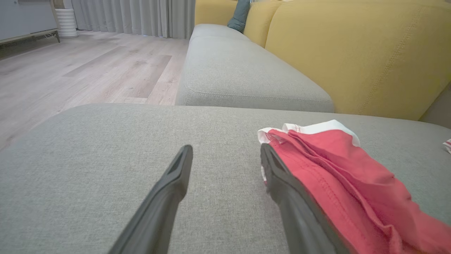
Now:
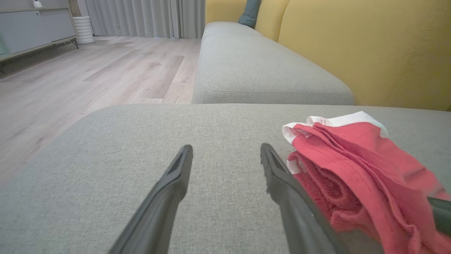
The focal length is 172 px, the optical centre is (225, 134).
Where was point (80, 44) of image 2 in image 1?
[62, 38]
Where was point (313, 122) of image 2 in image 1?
[287, 129]
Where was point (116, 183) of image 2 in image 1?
[81, 188]
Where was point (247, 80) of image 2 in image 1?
[231, 84]
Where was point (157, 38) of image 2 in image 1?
[144, 36]
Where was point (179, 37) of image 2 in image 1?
[168, 37]
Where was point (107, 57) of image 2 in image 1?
[90, 52]
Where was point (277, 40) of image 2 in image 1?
[263, 46]
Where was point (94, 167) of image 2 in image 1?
[59, 169]
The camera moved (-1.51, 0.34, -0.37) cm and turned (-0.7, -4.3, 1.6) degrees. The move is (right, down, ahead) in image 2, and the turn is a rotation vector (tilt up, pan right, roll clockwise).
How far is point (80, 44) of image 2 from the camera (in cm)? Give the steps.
Match in image 1: (62, 38)
Lens distortion: too large to triangulate
Depth: about 247.0 cm
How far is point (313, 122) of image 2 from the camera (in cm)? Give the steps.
Match in image 1: (287, 129)
Lens distortion: small
Without the rotation = (287, 129) rotated by (0.7, 4.3, -1.6) degrees = (302, 125)
Parallax in x = 302 - 313 = -11 px
Pixels from centre = 302 - 225 = 77 px
Depth = (focal length * move right - pixels from centre * move ahead) / parallax = (172 * (-1.51) - 77 * (-0.37)) / (-11) = (-259.72 - (-28.49)) / (-11) = -231.23 / (-11) = 21.0 cm
